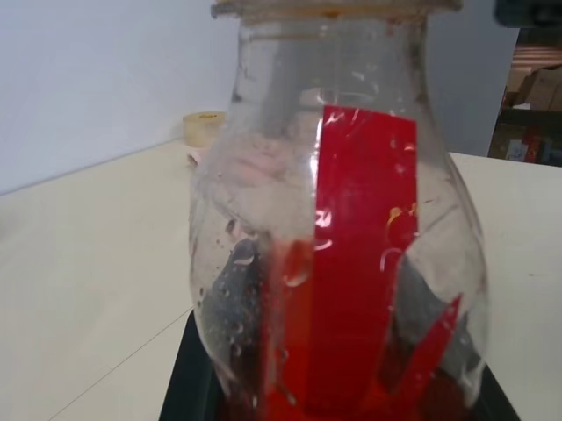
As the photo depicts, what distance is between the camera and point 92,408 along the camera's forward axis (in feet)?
0.659

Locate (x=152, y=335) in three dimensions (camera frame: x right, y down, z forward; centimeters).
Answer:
(-9.2, 8.9, 24.9)

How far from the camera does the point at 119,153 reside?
0.631 meters

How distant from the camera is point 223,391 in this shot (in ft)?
0.205

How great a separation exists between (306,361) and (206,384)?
0.061ft

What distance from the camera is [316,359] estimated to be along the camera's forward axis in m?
0.062

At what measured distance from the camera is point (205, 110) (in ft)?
2.467

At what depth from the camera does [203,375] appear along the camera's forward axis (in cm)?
6.3

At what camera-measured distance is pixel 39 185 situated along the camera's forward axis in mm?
518

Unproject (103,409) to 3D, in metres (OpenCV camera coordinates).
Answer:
(-0.103, 0.115, 0.200)

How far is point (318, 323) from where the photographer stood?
6.6 centimetres

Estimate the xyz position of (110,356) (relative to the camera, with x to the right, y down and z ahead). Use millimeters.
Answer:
(-116, 98, 234)

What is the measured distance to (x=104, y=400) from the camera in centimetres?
20.5
